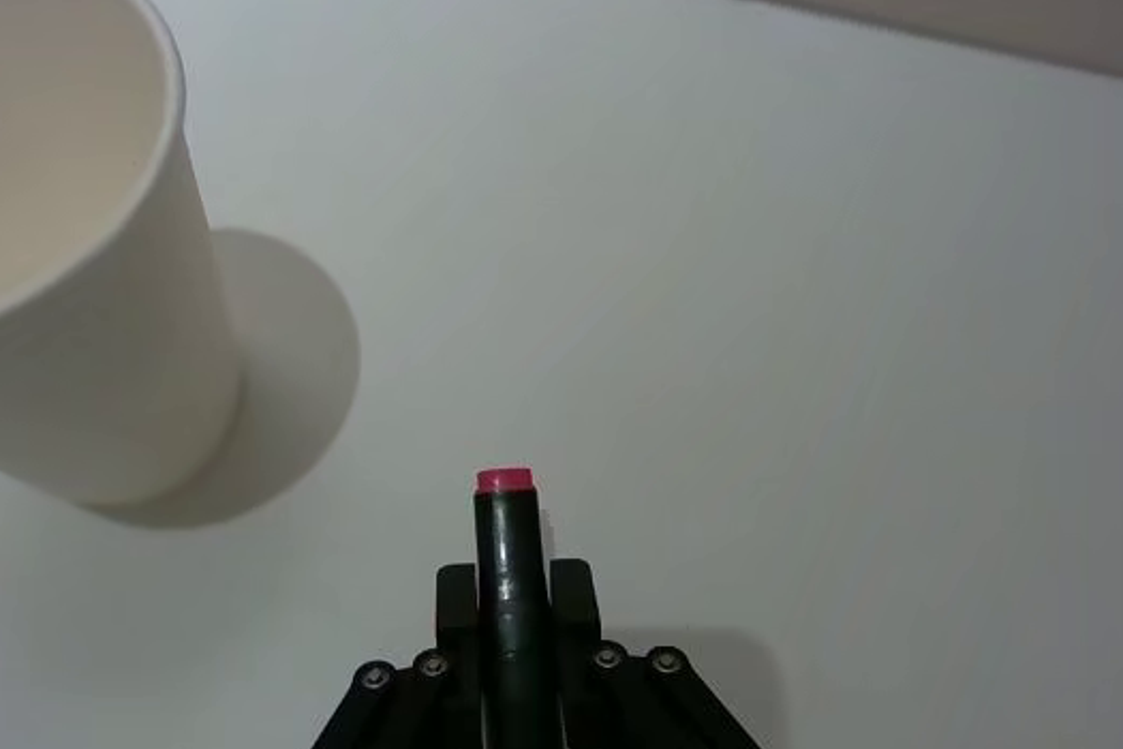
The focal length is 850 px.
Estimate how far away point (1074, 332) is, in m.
0.271
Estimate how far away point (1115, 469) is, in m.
0.252
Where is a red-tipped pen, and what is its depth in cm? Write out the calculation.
Pixel: (499, 518)
Opposite edges: (480, 617), (548, 612)
Apparent size = √((548 − 480)² + (617 − 612)²) = 68 px
Actual size ≈ 1.3 cm
Depth = focal length × actual size / apparent size = 850 × 1.3 / 68 = 16.2 cm
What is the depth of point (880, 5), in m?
0.316
